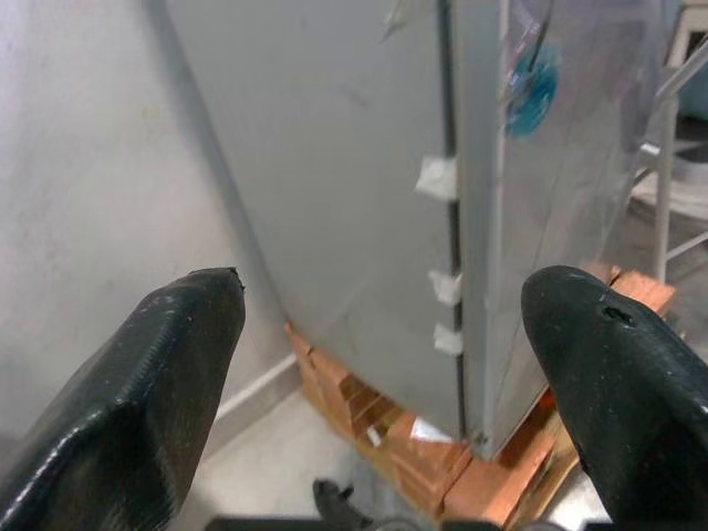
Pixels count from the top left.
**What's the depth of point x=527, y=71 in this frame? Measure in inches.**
Close to 12.1 inches.

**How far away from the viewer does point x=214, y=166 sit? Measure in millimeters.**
Somewhere near 744 millimeters.

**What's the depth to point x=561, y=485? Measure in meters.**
That's 0.801 meters.

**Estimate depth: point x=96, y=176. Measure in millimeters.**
About 634 millimeters.

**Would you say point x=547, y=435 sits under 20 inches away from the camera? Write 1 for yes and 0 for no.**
0

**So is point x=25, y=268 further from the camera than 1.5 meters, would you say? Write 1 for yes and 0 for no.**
0

